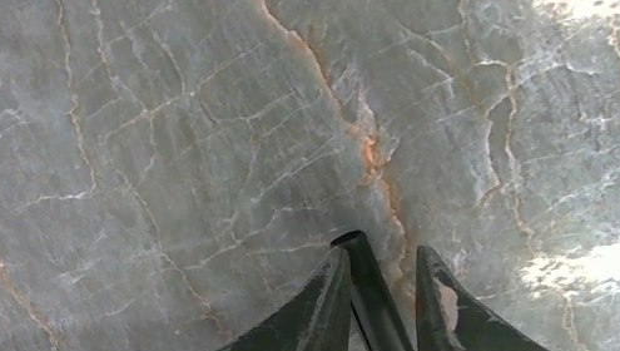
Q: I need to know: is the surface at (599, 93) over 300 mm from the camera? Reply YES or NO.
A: NO.
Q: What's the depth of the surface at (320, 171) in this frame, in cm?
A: 15.8
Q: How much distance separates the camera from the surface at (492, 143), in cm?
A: 14.4
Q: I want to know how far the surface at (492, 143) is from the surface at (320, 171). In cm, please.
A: 5.0
